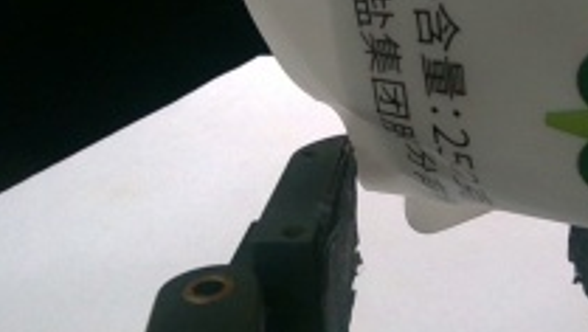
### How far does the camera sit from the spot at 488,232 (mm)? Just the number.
272

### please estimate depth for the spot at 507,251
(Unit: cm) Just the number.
25.7

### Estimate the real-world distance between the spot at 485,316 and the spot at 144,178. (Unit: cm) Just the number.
24.8

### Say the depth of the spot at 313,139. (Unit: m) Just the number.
0.409

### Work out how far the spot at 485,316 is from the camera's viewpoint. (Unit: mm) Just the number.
227

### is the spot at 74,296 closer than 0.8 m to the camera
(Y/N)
Y

